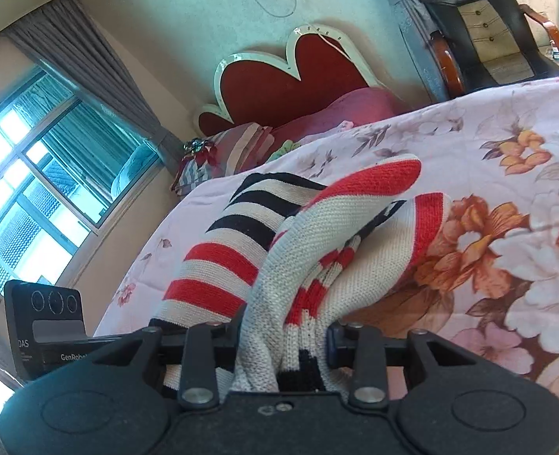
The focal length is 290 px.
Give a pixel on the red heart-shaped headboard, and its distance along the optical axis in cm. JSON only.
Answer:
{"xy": [292, 79], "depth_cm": 155.2}

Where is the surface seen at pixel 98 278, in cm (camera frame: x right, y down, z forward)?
(-115.3, 30.9, 158.0)

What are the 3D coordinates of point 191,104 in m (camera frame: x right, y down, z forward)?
(-0.718, -1.003, 2.150)

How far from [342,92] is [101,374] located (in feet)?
5.528

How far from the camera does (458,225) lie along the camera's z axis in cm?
20.4

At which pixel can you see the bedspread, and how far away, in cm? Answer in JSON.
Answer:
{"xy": [527, 212], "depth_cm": 16.2}

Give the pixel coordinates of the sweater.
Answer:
(304, 251)

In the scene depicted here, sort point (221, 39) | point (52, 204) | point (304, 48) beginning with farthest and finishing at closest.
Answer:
point (52, 204) > point (221, 39) > point (304, 48)

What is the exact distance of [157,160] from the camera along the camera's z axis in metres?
2.035

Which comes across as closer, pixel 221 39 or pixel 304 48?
pixel 304 48

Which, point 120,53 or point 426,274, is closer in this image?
point 426,274

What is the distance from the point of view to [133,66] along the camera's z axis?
75.71 inches

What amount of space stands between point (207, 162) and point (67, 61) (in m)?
1.485

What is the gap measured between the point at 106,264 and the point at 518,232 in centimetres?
197.0

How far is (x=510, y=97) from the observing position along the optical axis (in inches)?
8.91

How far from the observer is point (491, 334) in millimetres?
134

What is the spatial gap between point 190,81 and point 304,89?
3.171 ft

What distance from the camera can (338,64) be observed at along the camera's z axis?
136.3 cm

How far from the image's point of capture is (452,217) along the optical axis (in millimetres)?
213

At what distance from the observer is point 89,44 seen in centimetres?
158.7
